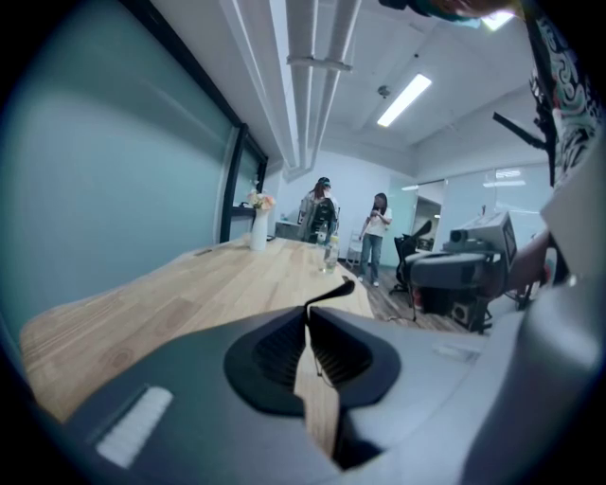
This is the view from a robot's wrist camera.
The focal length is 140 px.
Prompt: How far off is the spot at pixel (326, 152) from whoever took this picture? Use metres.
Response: roughly 3.197 metres

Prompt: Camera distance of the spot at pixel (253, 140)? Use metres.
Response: roughly 1.482 metres

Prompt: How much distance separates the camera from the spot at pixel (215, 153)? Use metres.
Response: roughly 1.000 metres

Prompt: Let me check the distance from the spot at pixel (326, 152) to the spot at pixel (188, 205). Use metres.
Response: roughly 3.295 metres

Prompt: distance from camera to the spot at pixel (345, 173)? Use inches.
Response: roughly 129.1 inches

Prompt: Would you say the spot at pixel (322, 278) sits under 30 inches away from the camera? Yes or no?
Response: yes

